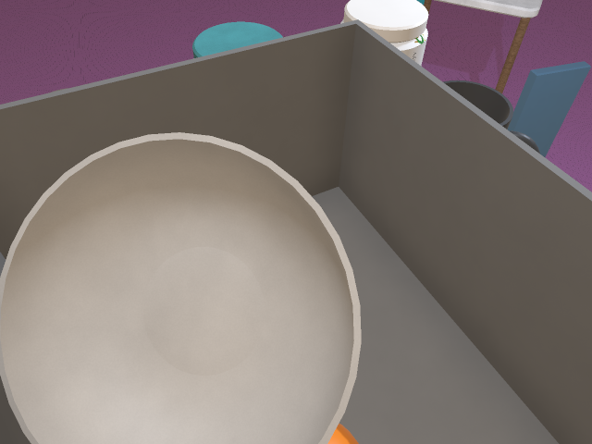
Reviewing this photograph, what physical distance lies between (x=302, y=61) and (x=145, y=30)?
2.239m

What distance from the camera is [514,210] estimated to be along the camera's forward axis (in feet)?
0.929

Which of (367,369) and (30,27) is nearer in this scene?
(367,369)

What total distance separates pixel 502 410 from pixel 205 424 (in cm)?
21.0

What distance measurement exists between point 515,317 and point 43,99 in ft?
1.068

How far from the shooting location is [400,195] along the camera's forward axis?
38.8cm

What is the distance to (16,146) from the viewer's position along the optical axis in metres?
0.300

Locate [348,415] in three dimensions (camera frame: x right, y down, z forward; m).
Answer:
(0.036, 0.132, 0.329)

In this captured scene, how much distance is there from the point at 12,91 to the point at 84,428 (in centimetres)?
210.7

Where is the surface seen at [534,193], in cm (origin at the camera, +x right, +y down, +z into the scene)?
(13.2, -1.6, 26.6)

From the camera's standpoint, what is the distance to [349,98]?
1.337 ft

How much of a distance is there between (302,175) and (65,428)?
0.930 feet

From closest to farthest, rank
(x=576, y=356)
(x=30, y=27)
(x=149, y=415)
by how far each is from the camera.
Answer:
(x=149, y=415)
(x=576, y=356)
(x=30, y=27)

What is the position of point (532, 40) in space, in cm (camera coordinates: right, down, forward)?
(113.5, -87.3, 231.3)

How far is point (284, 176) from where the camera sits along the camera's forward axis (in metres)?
0.207

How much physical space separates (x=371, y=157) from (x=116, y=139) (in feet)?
0.665

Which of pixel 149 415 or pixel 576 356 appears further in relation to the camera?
pixel 576 356

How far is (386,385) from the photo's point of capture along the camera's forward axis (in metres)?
0.344

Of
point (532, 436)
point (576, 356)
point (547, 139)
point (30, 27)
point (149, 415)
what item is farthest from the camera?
point (30, 27)

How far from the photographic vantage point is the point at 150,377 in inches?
10.18

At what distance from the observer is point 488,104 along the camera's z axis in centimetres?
43.0

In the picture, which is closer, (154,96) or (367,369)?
(154,96)

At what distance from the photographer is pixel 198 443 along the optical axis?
0.790ft
